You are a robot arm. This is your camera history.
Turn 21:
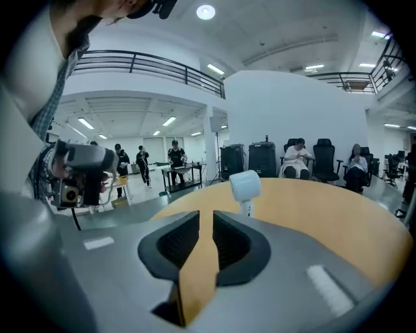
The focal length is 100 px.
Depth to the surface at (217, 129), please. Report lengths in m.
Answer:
2.11
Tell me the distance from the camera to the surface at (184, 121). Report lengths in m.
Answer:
4.01
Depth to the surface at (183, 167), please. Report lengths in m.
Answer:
2.31
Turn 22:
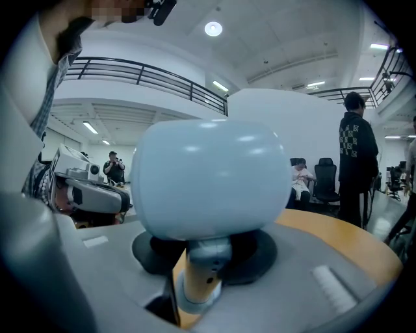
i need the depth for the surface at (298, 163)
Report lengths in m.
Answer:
1.45
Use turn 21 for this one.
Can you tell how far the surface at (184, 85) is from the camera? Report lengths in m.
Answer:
1.94
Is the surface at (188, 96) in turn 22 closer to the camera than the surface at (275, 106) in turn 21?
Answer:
no
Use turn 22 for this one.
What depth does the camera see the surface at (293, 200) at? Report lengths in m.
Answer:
1.25
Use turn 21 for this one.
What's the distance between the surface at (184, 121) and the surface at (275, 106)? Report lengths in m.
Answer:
3.44
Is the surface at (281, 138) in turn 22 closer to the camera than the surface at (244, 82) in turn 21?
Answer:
yes
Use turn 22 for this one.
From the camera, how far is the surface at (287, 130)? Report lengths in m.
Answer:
1.76
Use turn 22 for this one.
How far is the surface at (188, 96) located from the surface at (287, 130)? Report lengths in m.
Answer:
2.58
